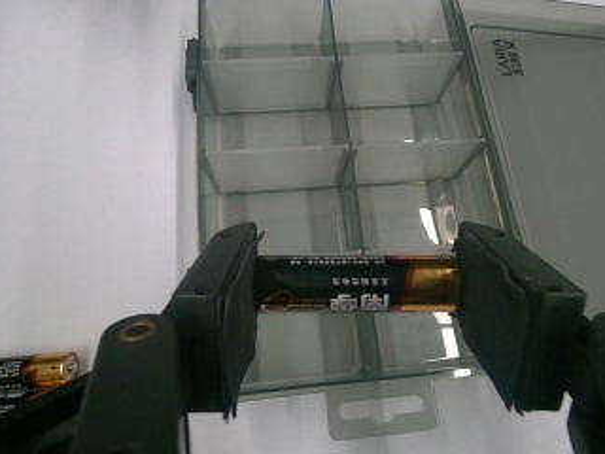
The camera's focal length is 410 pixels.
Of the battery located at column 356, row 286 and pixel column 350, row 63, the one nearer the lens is the battery located at column 356, row 286.
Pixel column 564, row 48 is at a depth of 249 mm.
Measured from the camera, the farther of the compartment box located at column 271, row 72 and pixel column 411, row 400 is the compartment box located at column 271, row 72.
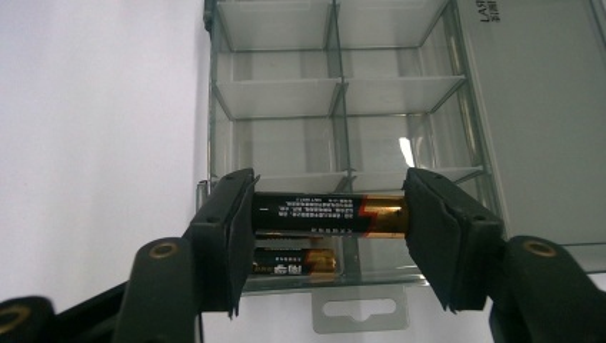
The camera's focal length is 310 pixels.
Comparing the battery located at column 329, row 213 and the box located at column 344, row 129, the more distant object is the box.
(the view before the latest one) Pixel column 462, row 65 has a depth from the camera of 200 mm.
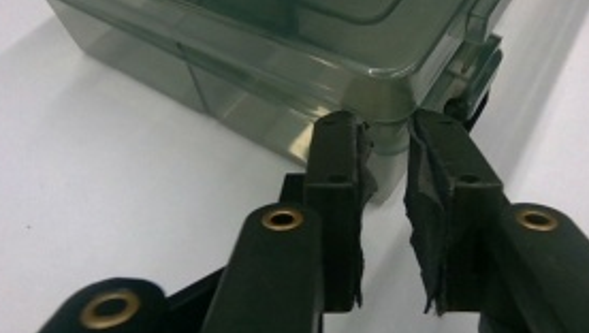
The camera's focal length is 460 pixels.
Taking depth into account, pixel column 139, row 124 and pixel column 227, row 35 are 68 mm apart.
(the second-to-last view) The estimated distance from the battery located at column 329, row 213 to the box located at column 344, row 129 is 81 mm.
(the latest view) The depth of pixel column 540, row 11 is 173 mm.
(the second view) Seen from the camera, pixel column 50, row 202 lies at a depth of 176 mm.
